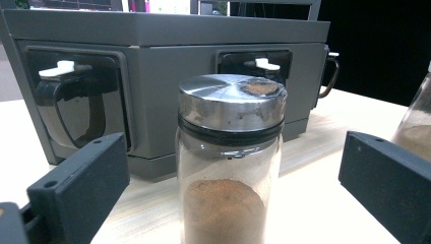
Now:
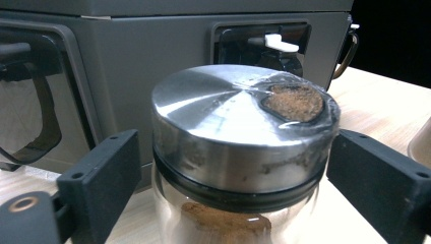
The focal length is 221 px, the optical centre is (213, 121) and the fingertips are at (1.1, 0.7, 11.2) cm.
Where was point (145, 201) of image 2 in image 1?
[163, 188]
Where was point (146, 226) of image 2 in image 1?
[164, 204]
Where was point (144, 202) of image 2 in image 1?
[162, 188]
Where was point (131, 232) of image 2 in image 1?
[152, 207]
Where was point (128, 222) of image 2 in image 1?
[150, 201]
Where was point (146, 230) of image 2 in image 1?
[164, 206]
